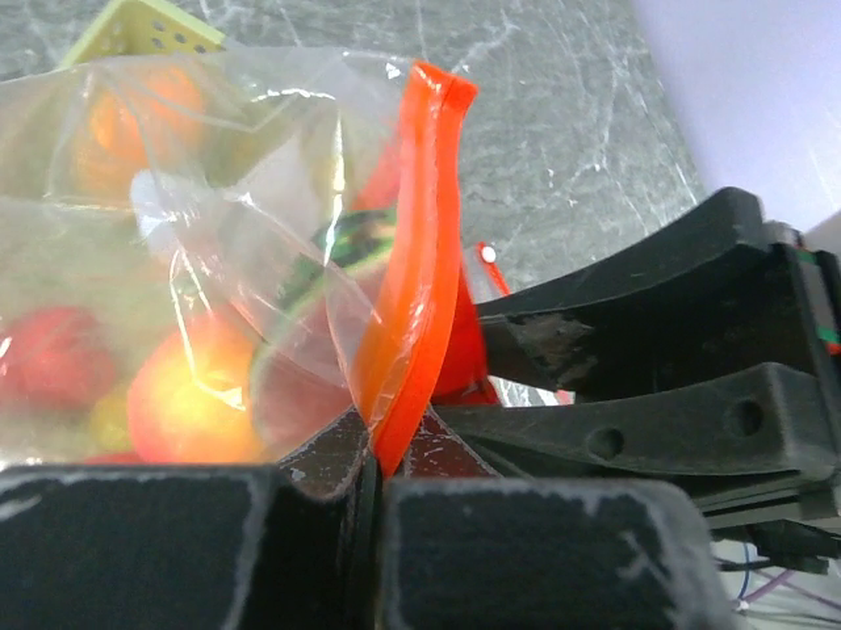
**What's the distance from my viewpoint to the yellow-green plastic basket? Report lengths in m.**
0.335 meters or so.

